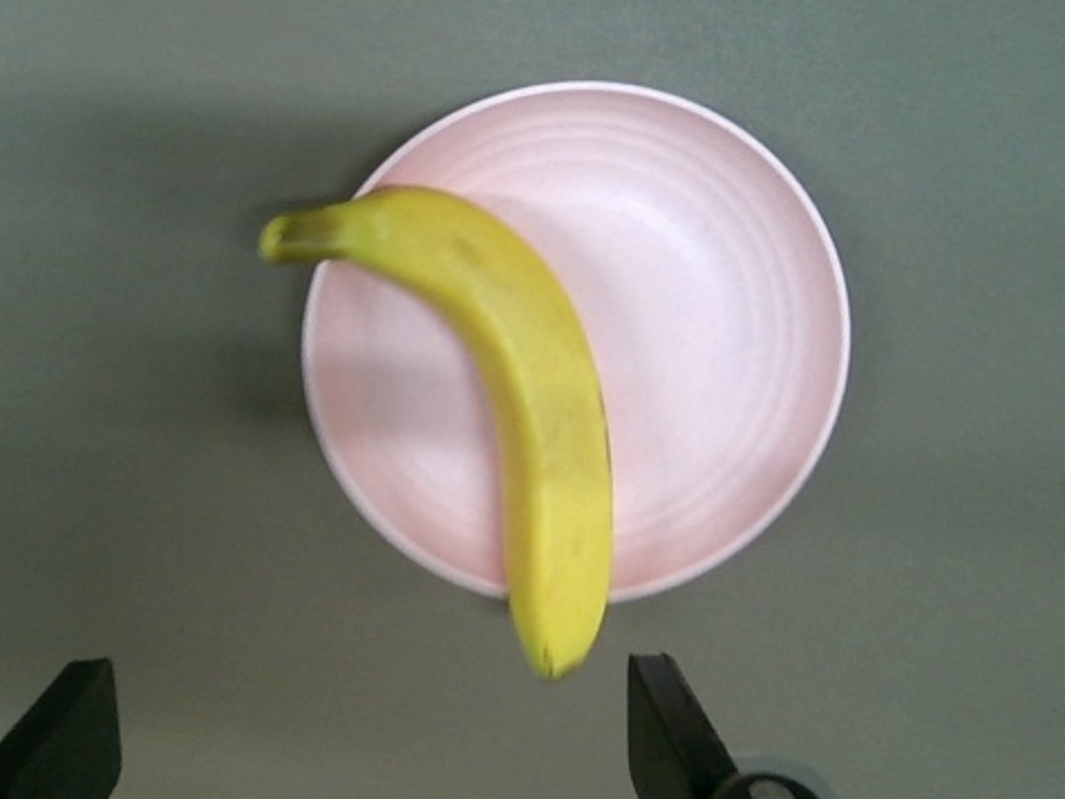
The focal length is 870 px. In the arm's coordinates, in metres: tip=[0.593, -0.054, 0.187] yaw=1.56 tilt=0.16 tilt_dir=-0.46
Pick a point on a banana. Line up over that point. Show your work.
Banana: pixel (428, 240)
Where the gripper would land: (430, 391)
Gap right in the image: about 0.001 m
Gap up in the image: about 0.063 m
Image right, in the arm's axes = (cos(yaw), sin(yaw)) = (cos(1.56), sin(1.56)) = (0.011, 1.000)
Image up, in the arm's axes = (-sin(yaw), cos(yaw)) = (-1.000, 0.011)
Move = gap right * image right + gap up * image up = 0.001 * (0.011, 1.000) + 0.063 * (-1.000, 0.011) = (-0.063, 0.002) m
Goal = tip + move = (0.593, -0.054) + (-0.063, 0.002) = (0.530, -0.052) m
Length of the move = sqrt((-0.063)^2 + 0.002^2) = 0.063 m
Already lined up (within 0.02 m)? 0.063 >= 0.02, so no
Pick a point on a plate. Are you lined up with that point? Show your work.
Plate: pixel (690, 251)
Where the gripper would land: (430, 391)
Gap right in the image: about 0.095 m
Gap up in the image: about 0.054 m
Image right, in the arm's axes = (cos(yaw), sin(yaw)) = (cos(1.56), sin(1.56)) = (0.011, 1.000)
Image up, in the arm's axes = (-sin(yaw), cos(yaw)) = (-1.000, 0.011)
Move = gap right * image right + gap up * image up = 0.095 * (0.011, 1.000) + 0.054 * (-1.000, 0.011) = (-0.053, 0.096) m
Goal = tip + move = (0.593, -0.054) + (-0.053, 0.096) = (0.540, 0.042) m
Length of the move = sqrt((-0.053)^2 + 0.096^2) = 0.110 m
Lined up (within 0.02 m)? 0.110 >= 0.02, so no
